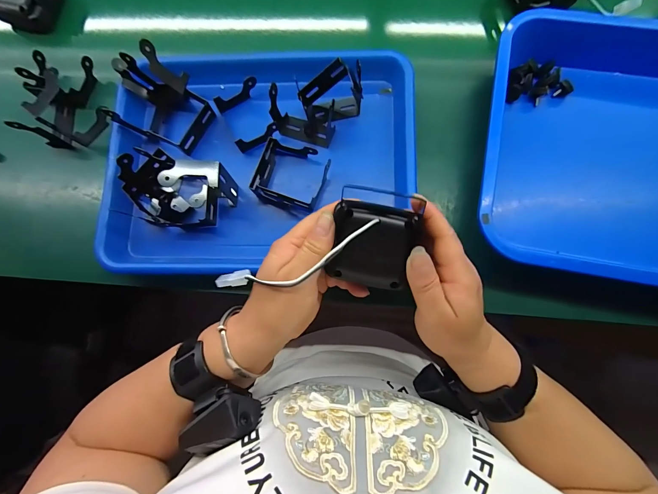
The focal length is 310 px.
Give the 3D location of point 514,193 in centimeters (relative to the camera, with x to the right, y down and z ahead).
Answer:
(20.1, -5.8, 33.4)

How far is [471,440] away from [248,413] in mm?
166

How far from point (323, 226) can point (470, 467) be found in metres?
0.195

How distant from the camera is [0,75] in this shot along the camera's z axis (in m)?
0.400

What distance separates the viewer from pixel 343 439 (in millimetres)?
220

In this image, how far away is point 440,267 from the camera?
231 millimetres

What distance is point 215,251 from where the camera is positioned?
345 millimetres

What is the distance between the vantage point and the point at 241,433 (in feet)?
0.727

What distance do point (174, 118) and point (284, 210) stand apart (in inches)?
6.76

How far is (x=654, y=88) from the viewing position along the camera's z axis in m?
0.353

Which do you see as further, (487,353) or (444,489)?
(487,353)

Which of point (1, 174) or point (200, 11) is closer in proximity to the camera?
point (1, 174)

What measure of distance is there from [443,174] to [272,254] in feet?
0.717

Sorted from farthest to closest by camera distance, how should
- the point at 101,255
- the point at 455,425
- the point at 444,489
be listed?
1. the point at 101,255
2. the point at 455,425
3. the point at 444,489

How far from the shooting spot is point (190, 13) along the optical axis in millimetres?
696

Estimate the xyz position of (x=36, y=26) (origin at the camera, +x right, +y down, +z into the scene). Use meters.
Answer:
(-0.378, -0.285, 0.411)

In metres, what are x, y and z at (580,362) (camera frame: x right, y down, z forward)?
(0.840, 0.386, 1.018)

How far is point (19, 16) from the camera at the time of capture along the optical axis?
15.96 inches

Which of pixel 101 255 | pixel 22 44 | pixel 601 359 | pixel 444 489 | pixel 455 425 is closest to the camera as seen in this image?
pixel 444 489

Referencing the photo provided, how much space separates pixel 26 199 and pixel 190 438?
355 mm

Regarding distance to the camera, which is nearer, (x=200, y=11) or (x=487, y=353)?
(x=487, y=353)

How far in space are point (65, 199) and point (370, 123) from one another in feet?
1.216

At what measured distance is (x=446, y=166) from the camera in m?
0.345
